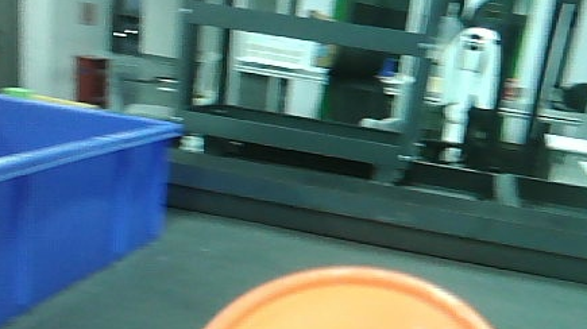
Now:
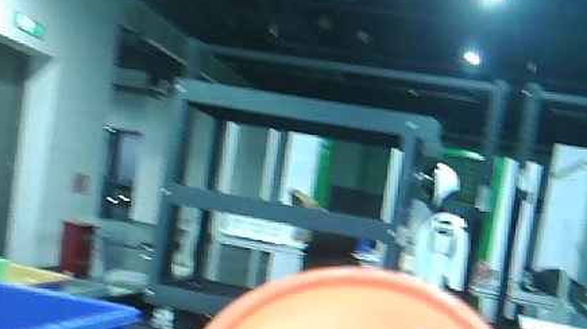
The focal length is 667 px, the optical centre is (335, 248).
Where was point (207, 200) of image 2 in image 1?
[228, 17]
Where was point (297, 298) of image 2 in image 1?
moved
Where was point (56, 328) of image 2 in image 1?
[101, 140]
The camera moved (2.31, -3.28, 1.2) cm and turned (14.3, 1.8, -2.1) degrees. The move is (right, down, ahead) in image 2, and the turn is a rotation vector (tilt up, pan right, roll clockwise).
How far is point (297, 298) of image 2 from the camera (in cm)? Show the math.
Match in image 1: it moved, so can't triangulate
Depth ~ 10.4 cm
